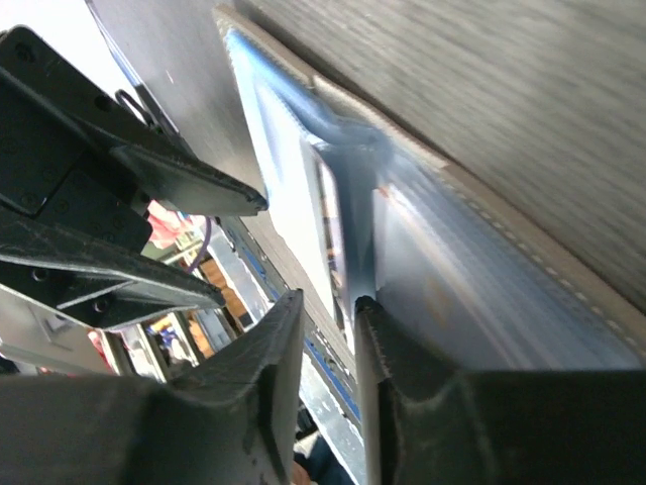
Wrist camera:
(1) What's the camera's distance to the spot at pixel (19, 189)? (Unit: metres) No need to be exact.
Solution: 0.19 m
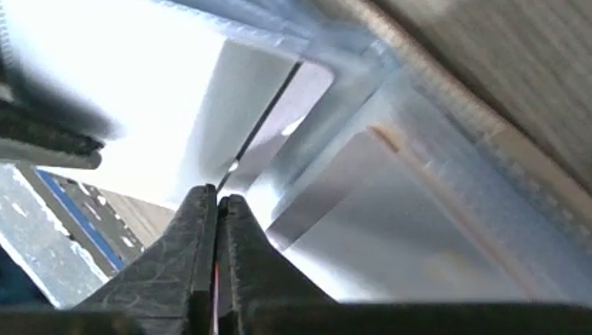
(2) What's the camera's distance to the spot at pixel (12, 114)? (Unit: metres) No need to be exact.
Solution: 0.12 m
